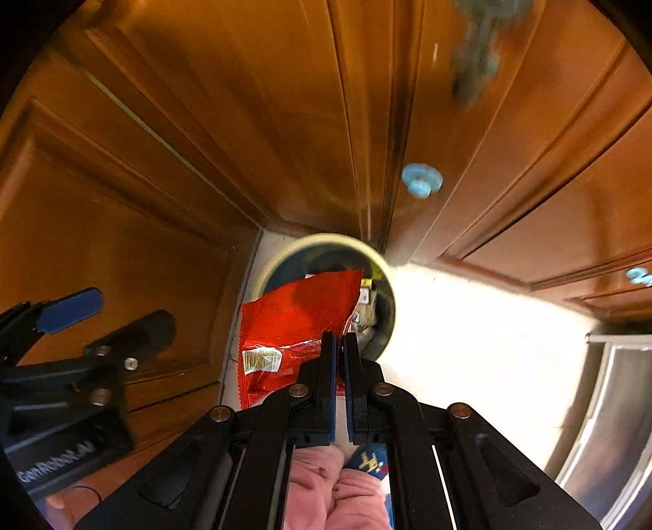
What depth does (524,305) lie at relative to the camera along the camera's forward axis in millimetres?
568

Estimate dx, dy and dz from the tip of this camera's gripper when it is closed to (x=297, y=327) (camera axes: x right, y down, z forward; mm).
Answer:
(-21, -10, 4)

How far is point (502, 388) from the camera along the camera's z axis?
553mm

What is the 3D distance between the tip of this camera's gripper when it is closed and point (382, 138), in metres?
0.192

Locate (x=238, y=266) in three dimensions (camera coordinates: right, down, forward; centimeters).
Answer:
(-23.9, -3.0, 60.7)

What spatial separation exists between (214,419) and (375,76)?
0.690 feet

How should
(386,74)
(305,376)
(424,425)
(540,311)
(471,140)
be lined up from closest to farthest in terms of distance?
(424,425) → (305,376) → (386,74) → (471,140) → (540,311)

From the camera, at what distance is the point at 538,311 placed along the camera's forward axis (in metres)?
0.560

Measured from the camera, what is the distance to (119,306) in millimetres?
256

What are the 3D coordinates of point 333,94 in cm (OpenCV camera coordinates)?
(-0.1, -14.9, 16.7)

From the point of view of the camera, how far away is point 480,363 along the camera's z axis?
0.571 meters

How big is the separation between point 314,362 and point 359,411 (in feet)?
0.121

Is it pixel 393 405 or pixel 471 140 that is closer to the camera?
pixel 393 405

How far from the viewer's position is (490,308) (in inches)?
22.94

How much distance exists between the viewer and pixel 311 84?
0.158 metres

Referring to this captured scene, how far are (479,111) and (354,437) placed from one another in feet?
0.689

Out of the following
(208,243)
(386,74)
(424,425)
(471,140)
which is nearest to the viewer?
(424,425)

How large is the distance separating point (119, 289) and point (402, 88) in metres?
0.390

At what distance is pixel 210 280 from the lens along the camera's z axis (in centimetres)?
49.6

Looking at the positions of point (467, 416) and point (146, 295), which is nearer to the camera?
point (467, 416)

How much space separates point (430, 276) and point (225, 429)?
2.021 feet

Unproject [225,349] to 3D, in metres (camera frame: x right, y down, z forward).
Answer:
(-0.302, 0.198, 0.646)

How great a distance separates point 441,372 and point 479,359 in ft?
0.373

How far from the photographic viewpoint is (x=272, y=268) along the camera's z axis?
45.3 cm

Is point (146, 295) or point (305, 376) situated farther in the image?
point (146, 295)

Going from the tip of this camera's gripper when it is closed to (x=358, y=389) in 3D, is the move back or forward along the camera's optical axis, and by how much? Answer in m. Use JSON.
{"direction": "back", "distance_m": 0.044}

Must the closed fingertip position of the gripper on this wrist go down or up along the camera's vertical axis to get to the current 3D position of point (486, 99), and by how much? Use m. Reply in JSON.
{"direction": "up", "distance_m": 0.161}
